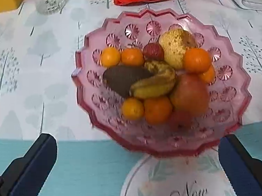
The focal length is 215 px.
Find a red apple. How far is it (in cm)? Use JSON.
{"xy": [189, 95], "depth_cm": 30.4}
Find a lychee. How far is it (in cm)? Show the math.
Location: (153, 51)
Opposite edges: (142, 51), (163, 51)
Size in pixels = 163 - 142 = 21 px
Physical size: about 3.5 cm
Depth = focal length * physical size / size in pixels = 215 * 3.5 / 21 = 35.8 cm
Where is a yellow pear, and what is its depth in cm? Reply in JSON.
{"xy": [176, 46], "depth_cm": 34.2}
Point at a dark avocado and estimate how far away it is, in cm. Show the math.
Location: (124, 77)
Opposite edges: (110, 89), (136, 66)
Size in pixels = sqrt((136 - 110)^2 + (89 - 66)^2) = 35 px
Physical size: about 5.2 cm
Depth = focal length * physical size / size in pixels = 215 * 5.2 / 35 = 31.9 cm
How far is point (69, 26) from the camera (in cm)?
45.7
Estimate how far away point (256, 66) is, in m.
0.42
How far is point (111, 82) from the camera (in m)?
0.32
